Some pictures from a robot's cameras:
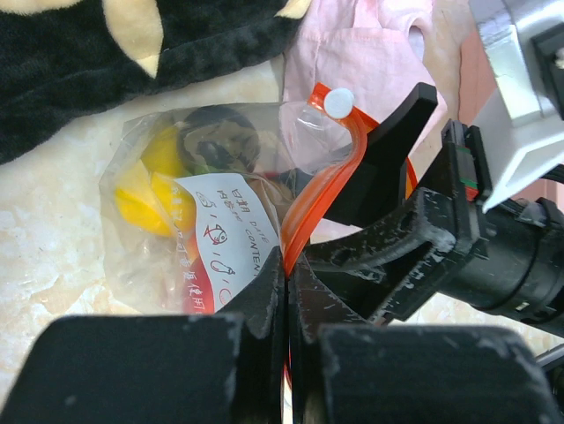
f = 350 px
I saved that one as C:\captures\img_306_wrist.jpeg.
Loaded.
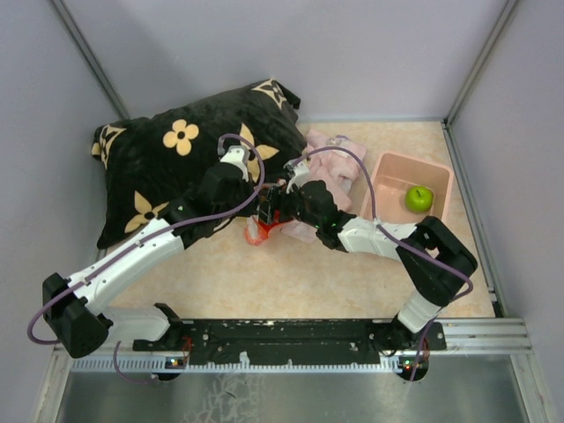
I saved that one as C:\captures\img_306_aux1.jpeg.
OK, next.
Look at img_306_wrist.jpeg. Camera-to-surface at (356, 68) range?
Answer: 32.0 centimeters.
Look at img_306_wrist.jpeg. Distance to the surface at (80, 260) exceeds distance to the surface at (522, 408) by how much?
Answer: 27.7 centimeters.
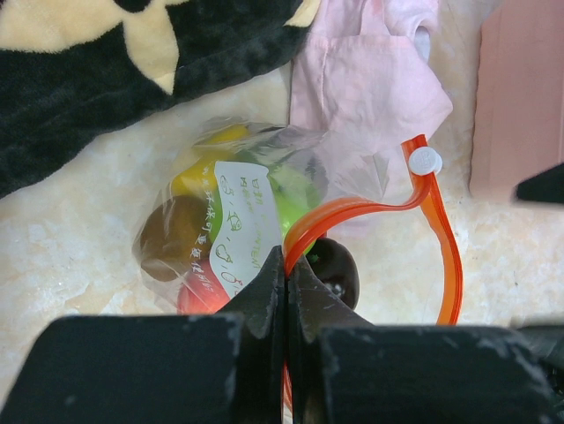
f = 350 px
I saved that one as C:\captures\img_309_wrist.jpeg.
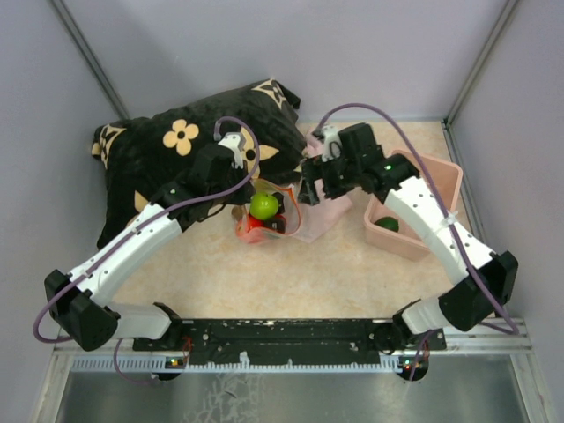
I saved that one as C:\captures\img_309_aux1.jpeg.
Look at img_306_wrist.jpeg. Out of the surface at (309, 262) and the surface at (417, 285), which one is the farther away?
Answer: The surface at (309, 262).
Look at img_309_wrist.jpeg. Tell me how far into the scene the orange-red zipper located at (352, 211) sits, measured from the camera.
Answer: 15.4 centimeters.
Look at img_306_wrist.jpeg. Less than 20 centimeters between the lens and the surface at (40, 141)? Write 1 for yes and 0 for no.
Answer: 0
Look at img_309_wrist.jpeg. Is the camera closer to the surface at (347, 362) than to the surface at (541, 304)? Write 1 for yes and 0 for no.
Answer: 1
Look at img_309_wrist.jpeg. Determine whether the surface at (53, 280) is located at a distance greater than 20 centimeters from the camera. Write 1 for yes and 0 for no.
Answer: 1
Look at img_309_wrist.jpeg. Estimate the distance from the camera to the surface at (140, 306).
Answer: 33.6 centimeters.
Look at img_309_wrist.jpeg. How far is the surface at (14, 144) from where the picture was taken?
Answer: 24.5 centimeters.
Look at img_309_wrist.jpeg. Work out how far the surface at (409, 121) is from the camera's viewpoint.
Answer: 35.8 centimeters.
